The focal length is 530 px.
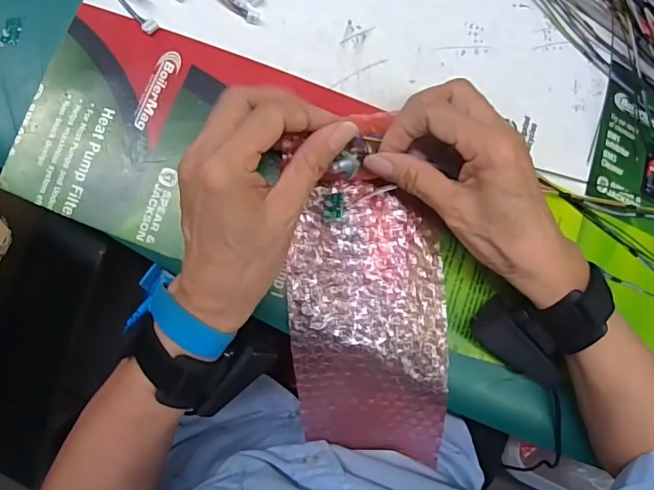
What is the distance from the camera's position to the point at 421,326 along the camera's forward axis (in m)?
0.33

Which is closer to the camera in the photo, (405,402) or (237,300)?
(237,300)

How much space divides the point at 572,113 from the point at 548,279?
16.3 centimetres

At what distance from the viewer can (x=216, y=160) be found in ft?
0.81

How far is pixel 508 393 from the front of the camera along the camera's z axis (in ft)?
1.15

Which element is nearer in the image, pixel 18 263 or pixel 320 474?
pixel 320 474

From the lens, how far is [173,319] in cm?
28.1

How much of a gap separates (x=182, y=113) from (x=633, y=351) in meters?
0.33

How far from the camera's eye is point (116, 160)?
31.1cm

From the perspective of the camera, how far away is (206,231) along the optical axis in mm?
261

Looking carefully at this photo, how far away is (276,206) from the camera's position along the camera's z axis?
272 millimetres

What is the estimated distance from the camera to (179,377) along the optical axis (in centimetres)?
27.6

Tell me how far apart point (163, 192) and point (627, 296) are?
0.35 m

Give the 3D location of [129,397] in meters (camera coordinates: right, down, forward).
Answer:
(-0.114, 0.087, 0.276)

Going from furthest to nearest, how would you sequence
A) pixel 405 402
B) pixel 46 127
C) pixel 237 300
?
pixel 405 402
pixel 46 127
pixel 237 300

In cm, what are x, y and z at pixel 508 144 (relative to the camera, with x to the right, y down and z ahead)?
(9.4, -5.3, 26.0)

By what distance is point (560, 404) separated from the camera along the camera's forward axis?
13.46 inches

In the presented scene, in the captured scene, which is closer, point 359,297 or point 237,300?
point 237,300

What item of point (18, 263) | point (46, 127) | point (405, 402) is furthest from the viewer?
point (18, 263)

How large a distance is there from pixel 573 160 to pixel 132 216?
313 millimetres

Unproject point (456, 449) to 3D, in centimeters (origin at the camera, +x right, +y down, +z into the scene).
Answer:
(12.3, 20.3, 48.0)

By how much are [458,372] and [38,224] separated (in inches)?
19.26

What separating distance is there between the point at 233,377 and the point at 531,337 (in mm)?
189
